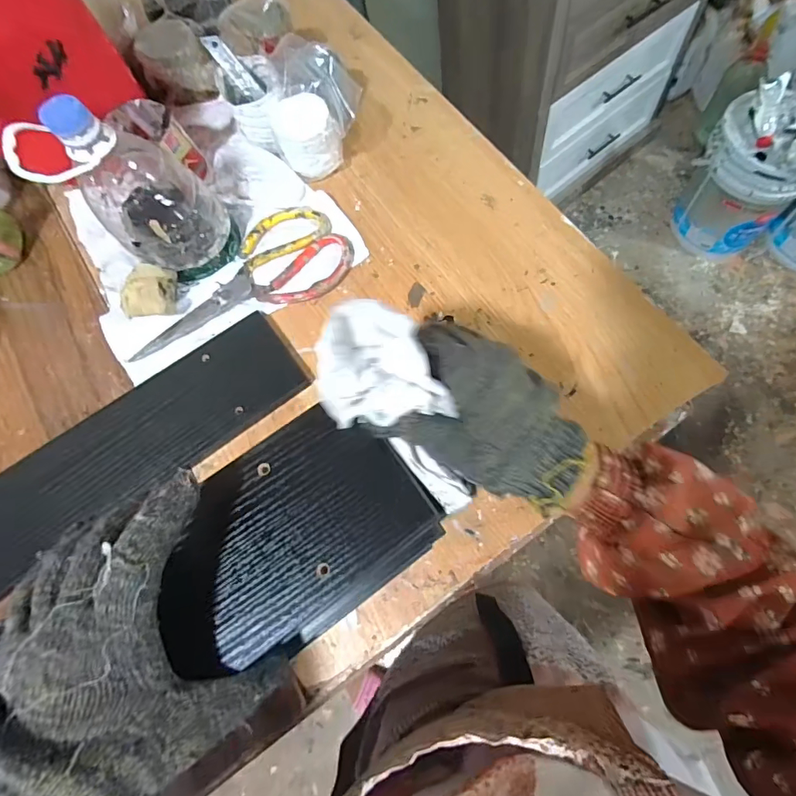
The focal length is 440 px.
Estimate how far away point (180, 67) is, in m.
0.51
